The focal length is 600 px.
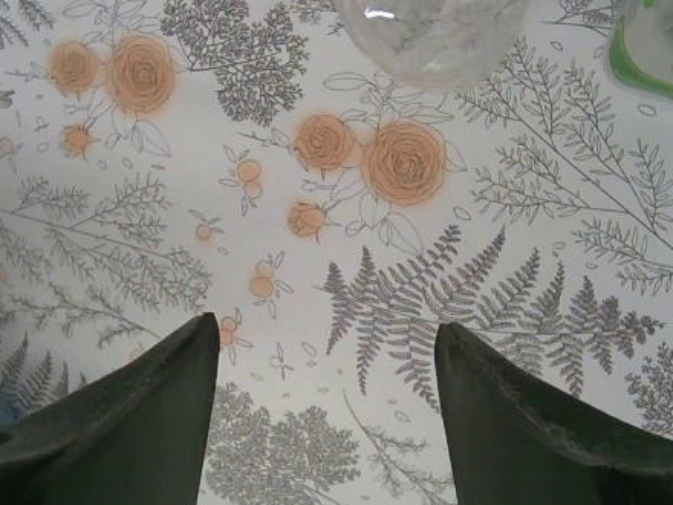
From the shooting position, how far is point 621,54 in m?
0.21

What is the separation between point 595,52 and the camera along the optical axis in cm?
25.8

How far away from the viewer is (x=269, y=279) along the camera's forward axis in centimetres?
31.7

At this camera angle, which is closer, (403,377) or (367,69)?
(367,69)

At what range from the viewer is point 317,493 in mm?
334

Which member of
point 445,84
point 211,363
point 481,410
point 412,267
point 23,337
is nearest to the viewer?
point 481,410

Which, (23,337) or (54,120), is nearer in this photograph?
(54,120)

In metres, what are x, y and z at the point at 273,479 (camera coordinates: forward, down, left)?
(0.340, 0.129, 0.036)

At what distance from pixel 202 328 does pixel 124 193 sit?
0.22 meters

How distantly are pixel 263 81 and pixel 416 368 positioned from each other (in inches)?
6.40

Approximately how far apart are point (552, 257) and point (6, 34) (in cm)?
31.4

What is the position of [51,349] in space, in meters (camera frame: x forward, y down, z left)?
(0.364, 0.059, 0.174)

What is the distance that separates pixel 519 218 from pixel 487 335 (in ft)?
0.19

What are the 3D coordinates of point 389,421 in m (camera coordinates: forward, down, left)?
(0.314, 0.088, -0.028)

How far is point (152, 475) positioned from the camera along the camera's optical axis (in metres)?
0.09

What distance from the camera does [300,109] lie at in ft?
0.97

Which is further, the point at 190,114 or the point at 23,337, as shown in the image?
the point at 23,337

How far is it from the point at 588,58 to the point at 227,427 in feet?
0.86

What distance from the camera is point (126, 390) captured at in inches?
3.77

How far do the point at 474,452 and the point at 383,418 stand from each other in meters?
0.21

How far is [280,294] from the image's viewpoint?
31.7 cm

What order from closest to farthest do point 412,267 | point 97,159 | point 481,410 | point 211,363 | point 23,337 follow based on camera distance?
point 481,410, point 211,363, point 412,267, point 97,159, point 23,337

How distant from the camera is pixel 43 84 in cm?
33.2
